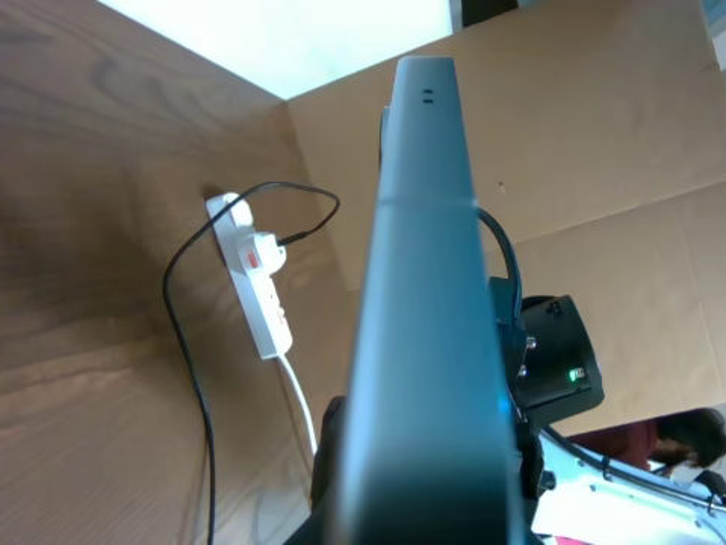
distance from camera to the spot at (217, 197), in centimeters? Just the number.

61.4

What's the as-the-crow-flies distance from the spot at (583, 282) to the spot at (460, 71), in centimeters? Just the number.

45.9

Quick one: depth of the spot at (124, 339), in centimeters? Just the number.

41.9

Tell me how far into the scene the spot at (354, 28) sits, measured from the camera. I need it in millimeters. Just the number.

776

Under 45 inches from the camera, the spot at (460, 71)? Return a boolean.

true

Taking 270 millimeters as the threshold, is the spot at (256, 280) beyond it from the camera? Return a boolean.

true

